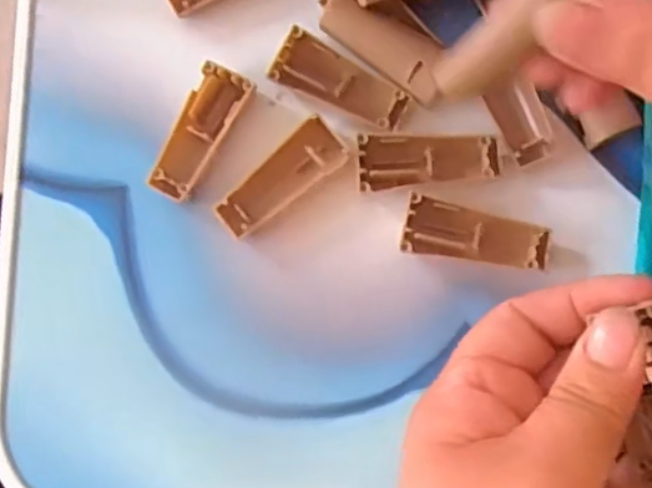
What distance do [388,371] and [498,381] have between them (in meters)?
0.055

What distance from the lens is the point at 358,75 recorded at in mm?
274

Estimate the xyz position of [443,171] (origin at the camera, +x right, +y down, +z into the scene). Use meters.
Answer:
(0.040, -0.025, 0.266)

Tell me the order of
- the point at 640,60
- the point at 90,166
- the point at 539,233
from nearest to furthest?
the point at 640,60
the point at 539,233
the point at 90,166

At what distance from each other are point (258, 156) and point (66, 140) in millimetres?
72

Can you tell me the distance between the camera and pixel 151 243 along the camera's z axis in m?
0.279

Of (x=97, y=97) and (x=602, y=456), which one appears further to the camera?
(x=97, y=97)

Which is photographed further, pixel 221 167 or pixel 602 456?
pixel 221 167

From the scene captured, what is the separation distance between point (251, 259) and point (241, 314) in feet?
0.063

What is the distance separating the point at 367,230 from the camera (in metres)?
0.273

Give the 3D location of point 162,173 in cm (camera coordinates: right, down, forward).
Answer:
(-5.7, -2.5, 27.6)

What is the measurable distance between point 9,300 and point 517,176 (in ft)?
0.600

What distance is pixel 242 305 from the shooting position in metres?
0.271

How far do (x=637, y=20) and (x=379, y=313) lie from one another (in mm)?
132

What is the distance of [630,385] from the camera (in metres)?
0.206

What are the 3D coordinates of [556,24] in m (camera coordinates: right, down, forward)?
(0.055, -0.053, 0.184)

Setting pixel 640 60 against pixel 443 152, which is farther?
pixel 443 152

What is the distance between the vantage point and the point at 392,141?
0.880ft

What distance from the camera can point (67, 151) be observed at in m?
0.288

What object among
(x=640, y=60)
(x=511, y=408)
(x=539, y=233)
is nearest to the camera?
(x=640, y=60)

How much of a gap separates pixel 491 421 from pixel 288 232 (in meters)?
0.099

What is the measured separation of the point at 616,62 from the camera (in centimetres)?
18.1

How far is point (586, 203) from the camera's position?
0.874 feet
